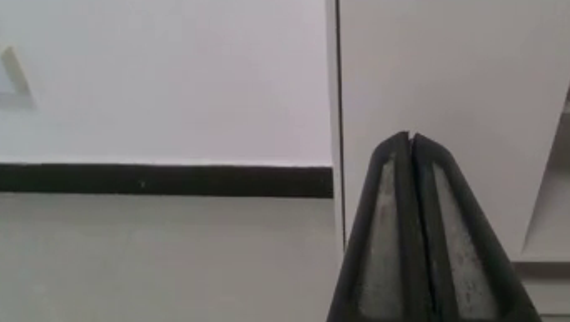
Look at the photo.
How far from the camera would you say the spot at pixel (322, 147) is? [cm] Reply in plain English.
The distance from the camera to the spot at pixel (322, 147) is 86.0 cm.
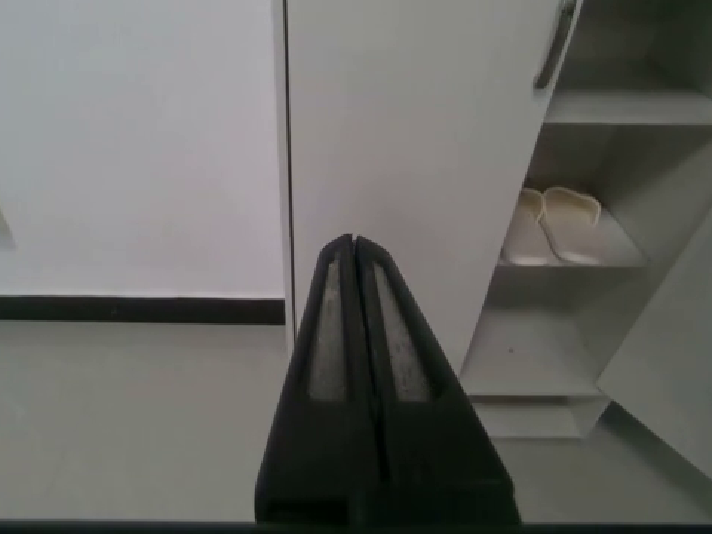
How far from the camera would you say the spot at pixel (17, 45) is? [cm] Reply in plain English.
The distance from the camera to the spot at pixel (17, 45) is 57.2 cm.
